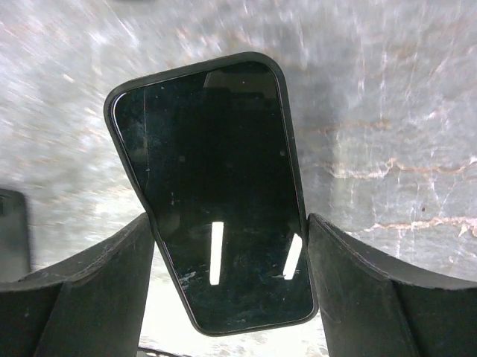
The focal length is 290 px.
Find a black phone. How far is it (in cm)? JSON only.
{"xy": [214, 216], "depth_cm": 13.4}
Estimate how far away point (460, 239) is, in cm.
18.8
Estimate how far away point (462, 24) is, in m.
0.159
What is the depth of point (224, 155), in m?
0.122
